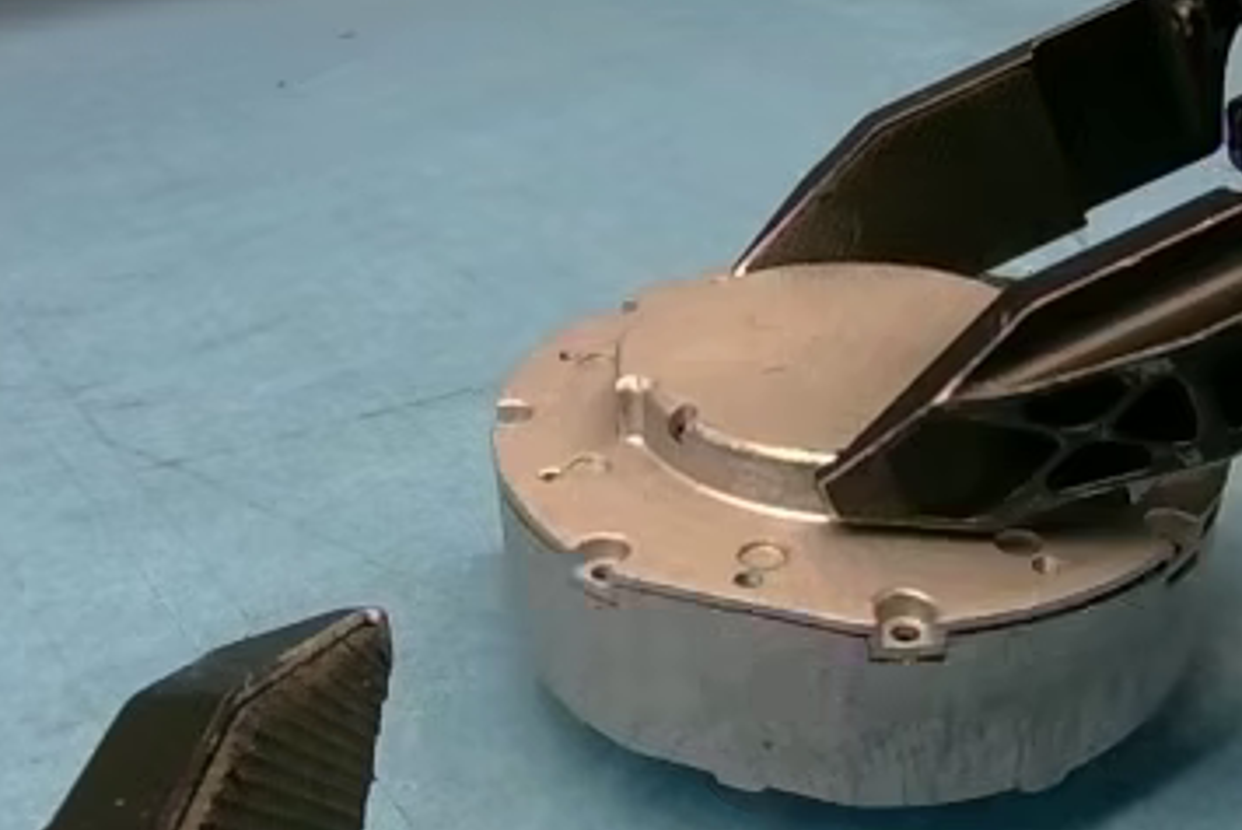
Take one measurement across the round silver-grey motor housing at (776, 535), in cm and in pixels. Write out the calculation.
Real span ≈ 8.1 cm
Opposite edges: (505, 535), (1205, 535)
Apparent span = 1205 - 505 = 700 px
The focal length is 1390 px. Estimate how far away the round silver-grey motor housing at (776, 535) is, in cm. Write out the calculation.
Depth = focal length × real span / apparent span = 1390 × 8.1 / 700 = 16.1 cm
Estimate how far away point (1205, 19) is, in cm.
18.6
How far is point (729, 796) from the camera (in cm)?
17.3
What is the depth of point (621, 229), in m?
0.318
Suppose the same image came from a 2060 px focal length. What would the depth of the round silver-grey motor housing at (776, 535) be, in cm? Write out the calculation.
Depth = focal length × real span / apparent span = 2060 × 8.1 / 700 = 23.8 cm
